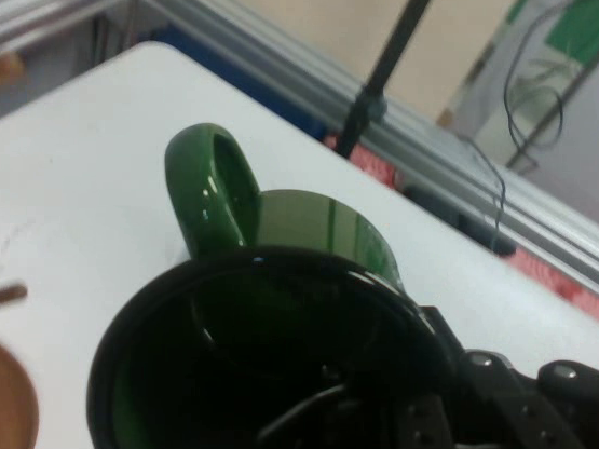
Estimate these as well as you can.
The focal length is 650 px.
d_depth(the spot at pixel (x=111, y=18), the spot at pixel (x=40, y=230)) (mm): 453
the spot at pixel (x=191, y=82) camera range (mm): 732
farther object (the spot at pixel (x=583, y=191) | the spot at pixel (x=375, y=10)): spot at pixel (x=583, y=191)
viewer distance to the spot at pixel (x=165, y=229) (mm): 582
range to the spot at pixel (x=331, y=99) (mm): 924
